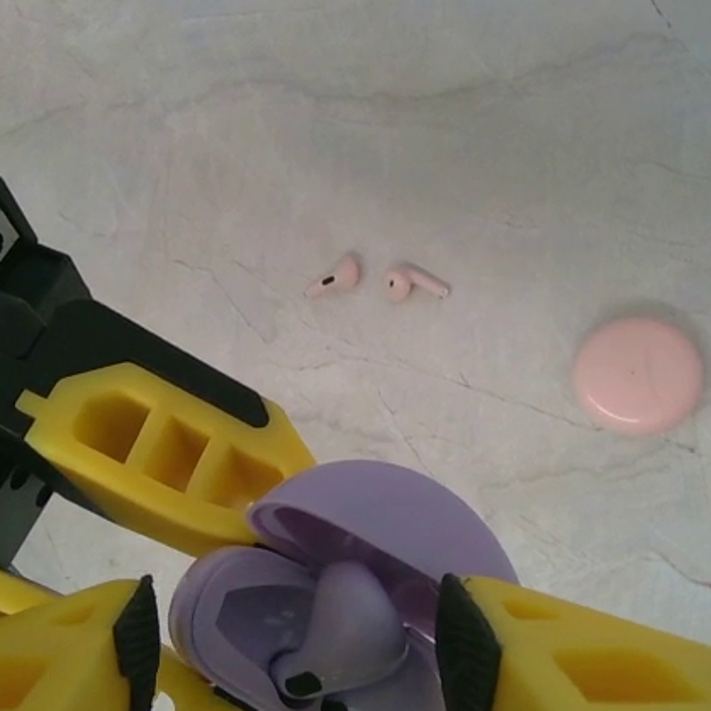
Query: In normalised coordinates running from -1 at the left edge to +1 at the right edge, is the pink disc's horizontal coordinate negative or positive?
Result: positive
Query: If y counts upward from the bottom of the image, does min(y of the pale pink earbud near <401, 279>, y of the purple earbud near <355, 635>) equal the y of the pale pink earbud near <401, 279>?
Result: no
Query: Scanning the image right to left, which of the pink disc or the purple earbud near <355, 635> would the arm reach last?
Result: the purple earbud
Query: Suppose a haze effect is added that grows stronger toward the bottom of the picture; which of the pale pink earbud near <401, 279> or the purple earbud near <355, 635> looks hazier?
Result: the purple earbud
